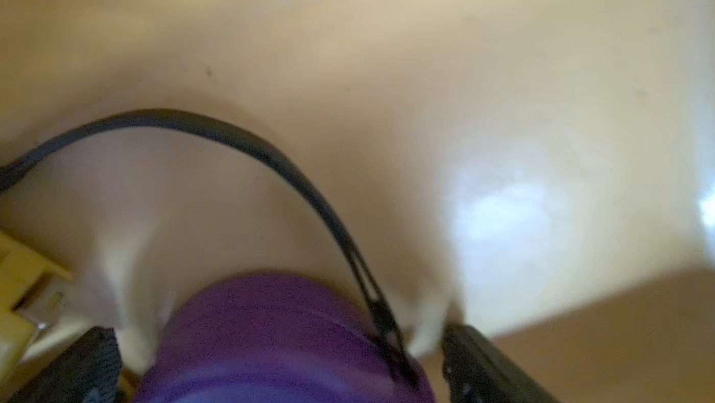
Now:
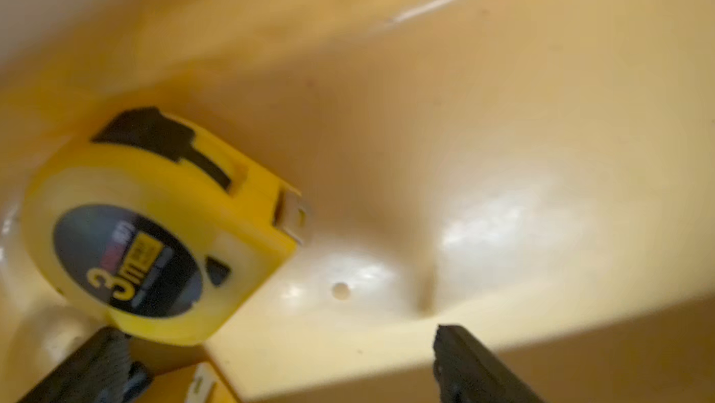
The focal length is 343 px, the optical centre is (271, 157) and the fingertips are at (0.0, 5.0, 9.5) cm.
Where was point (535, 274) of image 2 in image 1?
[471, 270]
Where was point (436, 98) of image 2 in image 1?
[347, 80]
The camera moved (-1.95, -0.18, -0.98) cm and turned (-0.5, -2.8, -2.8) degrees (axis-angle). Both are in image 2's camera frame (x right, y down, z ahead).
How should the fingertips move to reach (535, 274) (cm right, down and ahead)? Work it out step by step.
Same point in image 1: (471, 270)
Lens distortion: small
Without the rotation = (471, 270) rotated by (0.5, 2.8, 2.8) degrees = (488, 280)
Shift in x = 488 - 535 = -47 px
Pixels from centre = 488 - 271 = 217 px
Depth = (focal length * move right - pixels from centre * move ahead) / shift = (343 * (-1.95) - 217 * (-0.98)) / (-47) = (-668.85 - (-212.66)) / (-47) = -456.19 / (-47) = 9.7 cm
Right of the camera: about 7.5 cm
Down from the camera: about 3.1 cm
From the fingertips = (right, down, depth) - fingertips = (7.5, 3.1, 9.7) - (0.0, 5.0, 9.5) = (7.5, -1.9, 0.2) cm
Is that point where the fingertips would close? no
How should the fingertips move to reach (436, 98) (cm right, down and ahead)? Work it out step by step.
Same point in image 1: (347, 80)
Lens distortion: small
Without the rotation = (347, 80) rotated by (0.5, 2.8, 2.8) degrees = (369, 80)
Shift in x = 369 - 436 = -67 px
Pixels from centre = 369 - 271 = 98 px
Depth = (focal length * move right - pixels from centre * move ahead) / shift = (343 * (-1.95) - 98 * (-0.98)) / (-67) = (-668.85 - (-96.04)) / (-67) = -572.81 / (-67) = 8.5 cm
Right of the camera = (x - centre x) * depth / focal length = (436 - 271) * 8.5 / 343 = 4.1 cm
Down from the camera = (y - centre y) * depth / focal length = (98 - 157) * 8.5 / 343 = -1.5 cm
From the fingertips = (right, down, depth) - fingertips = (4.1, -1.5, 8.5) - (0.0, 5.0, 9.5) = (4.1, -6.5, -1.0) cm
Is that point where the fingertips would close? no
